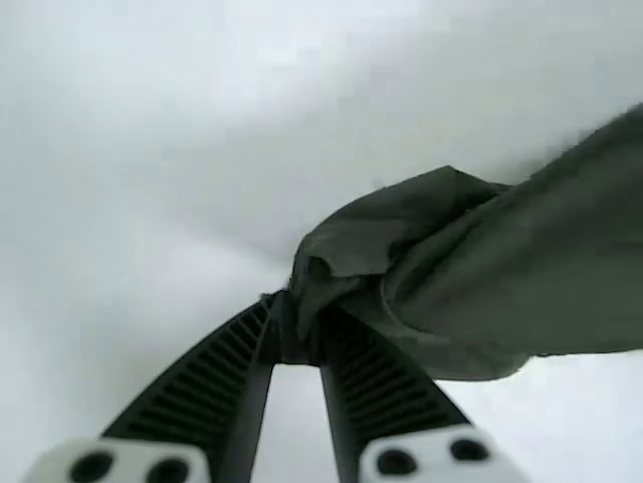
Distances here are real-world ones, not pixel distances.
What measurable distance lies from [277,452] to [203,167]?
0.519ft

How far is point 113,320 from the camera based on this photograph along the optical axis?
0.237 m

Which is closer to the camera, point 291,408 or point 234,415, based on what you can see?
point 234,415

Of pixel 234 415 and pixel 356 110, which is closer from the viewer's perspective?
pixel 234 415

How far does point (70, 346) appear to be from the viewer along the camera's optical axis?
0.244m

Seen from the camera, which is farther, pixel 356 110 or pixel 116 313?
pixel 116 313

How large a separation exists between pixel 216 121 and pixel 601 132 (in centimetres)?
16.0

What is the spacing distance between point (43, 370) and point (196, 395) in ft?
0.686

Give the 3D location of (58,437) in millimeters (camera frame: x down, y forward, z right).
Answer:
(113, 263, -152)

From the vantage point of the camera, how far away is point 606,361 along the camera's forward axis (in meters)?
0.214

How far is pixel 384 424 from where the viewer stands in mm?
85

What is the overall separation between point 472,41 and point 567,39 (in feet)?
0.119

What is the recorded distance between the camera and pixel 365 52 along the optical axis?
18.8cm

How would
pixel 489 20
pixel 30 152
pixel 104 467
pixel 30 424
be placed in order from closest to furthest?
pixel 104 467, pixel 489 20, pixel 30 152, pixel 30 424

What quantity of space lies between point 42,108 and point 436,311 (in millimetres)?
198

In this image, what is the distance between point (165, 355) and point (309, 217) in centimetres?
10.9

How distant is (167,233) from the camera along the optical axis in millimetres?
220

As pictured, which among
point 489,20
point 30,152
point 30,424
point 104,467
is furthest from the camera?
point 30,424

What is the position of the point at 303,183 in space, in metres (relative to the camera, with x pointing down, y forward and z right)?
(-0.026, 0.206, -0.008)

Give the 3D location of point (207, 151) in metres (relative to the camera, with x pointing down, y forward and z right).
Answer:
(-0.041, 0.207, -0.052)

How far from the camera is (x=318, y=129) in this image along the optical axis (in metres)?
0.199

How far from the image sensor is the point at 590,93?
0.183m

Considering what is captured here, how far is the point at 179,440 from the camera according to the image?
3.17 inches
